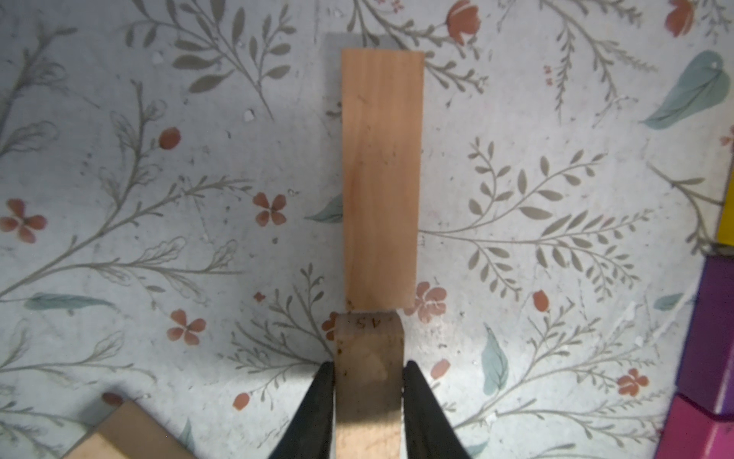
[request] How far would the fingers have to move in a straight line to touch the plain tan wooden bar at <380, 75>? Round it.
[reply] 9 cm
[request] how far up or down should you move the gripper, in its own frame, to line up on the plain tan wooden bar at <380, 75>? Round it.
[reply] up: 9 cm
